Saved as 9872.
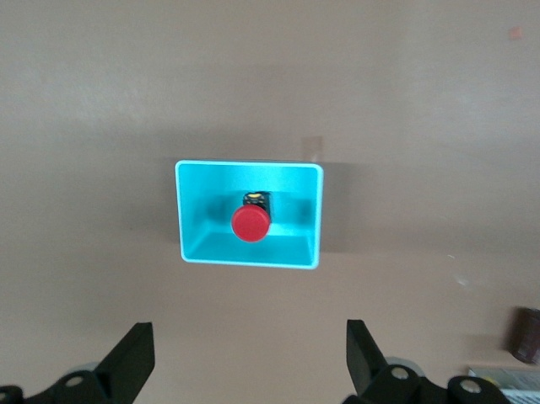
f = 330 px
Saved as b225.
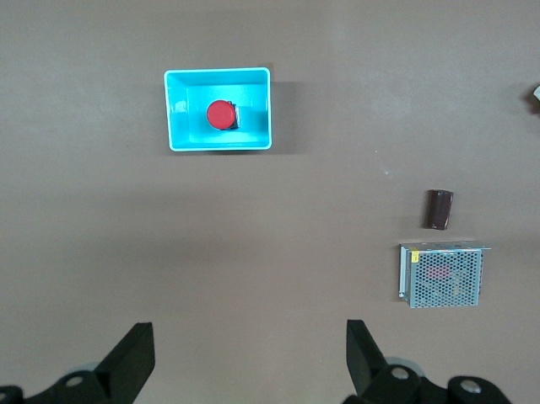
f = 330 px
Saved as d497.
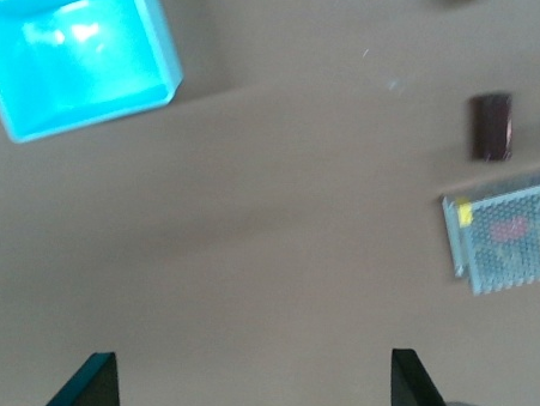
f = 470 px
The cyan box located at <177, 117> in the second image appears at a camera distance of 18.6 inches.
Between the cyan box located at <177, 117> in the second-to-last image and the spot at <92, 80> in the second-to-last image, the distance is 6.6 inches.
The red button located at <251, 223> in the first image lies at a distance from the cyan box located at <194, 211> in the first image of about 3.1 inches.
